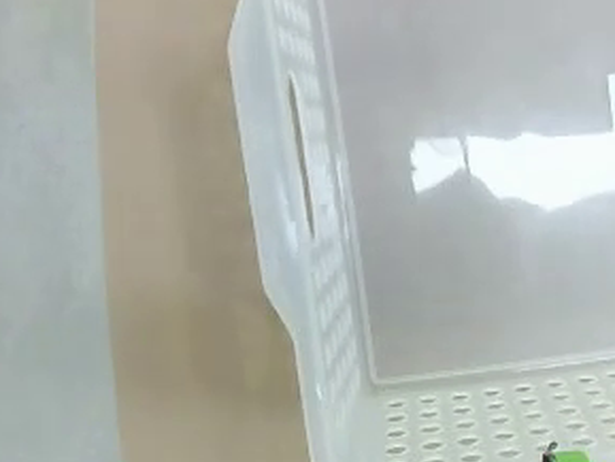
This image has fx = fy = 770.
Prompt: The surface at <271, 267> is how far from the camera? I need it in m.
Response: Roughly 0.219 meters

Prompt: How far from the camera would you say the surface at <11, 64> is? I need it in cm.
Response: Roughly 118.8 centimeters

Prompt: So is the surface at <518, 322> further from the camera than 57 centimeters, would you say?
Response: No

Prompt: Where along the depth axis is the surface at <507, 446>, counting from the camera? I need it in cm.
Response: Roughly 23.8 centimeters

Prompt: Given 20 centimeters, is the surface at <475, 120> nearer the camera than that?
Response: No

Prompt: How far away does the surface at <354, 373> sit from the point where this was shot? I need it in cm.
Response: Roughly 27.6 centimeters

